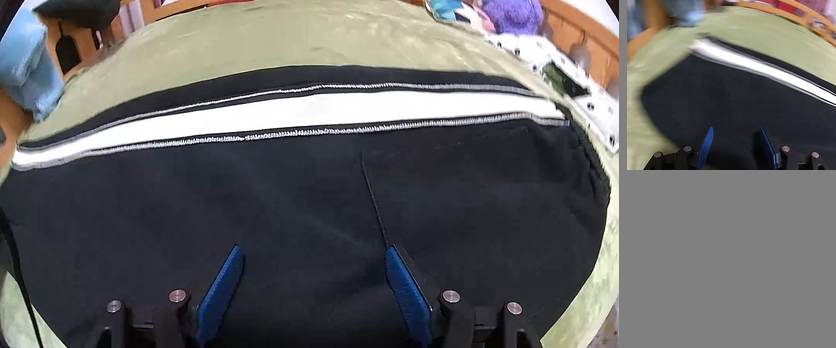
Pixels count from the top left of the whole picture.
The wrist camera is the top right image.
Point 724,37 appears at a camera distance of 321 mm.
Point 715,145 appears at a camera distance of 105 mm.
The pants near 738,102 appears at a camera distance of 148 mm.
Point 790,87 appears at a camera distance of 181 mm.
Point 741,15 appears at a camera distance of 599 mm.
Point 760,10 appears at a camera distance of 817 mm.
